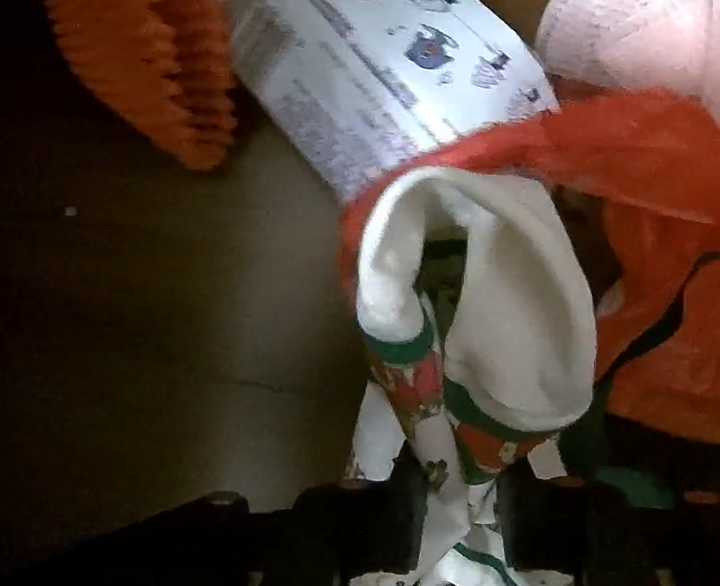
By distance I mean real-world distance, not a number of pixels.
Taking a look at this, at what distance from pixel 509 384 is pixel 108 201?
183mm

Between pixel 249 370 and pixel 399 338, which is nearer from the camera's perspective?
pixel 399 338

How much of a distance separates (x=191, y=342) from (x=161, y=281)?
2.5 cm

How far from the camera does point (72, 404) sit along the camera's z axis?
0.224 meters

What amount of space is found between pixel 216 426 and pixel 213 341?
1.24 inches

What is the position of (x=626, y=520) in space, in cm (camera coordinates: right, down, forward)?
(3.8, 3.4, 8.1)

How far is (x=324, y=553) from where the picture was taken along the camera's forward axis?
7.8cm

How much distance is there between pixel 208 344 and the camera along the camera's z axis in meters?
0.222

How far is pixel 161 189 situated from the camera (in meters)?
0.220

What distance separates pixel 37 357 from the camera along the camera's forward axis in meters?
0.223

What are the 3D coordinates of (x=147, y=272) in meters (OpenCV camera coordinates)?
(-0.080, -0.008, 0.222)

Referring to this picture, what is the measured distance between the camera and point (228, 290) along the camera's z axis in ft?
0.725

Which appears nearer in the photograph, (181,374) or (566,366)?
(566,366)

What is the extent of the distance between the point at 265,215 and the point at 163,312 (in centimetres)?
5.2

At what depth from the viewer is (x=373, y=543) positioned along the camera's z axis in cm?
9.8

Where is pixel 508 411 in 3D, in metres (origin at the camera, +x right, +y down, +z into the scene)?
(0.022, 0.018, 0.091)

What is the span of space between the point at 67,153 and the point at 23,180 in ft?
0.074

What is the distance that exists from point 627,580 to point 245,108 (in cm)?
20.0

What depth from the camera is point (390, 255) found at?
86 millimetres

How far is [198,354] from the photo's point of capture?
222 millimetres
